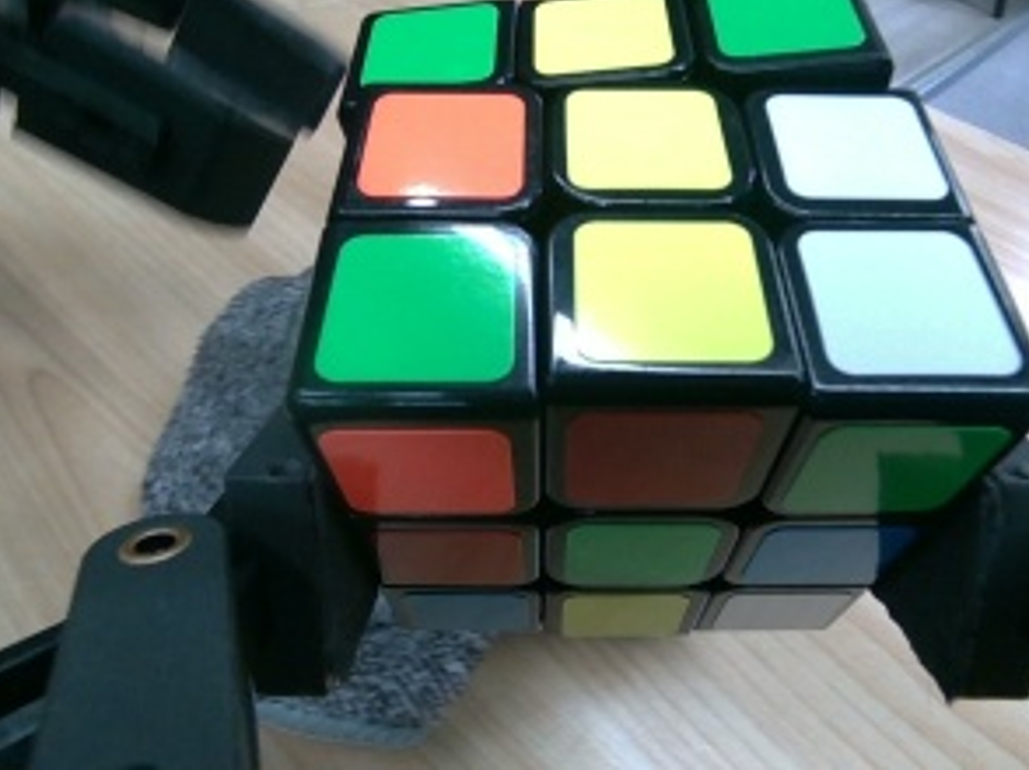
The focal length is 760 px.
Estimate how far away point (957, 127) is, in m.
0.45
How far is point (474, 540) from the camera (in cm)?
8.3
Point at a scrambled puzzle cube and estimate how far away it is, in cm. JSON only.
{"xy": [652, 330], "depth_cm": 6.5}
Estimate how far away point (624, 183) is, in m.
0.07
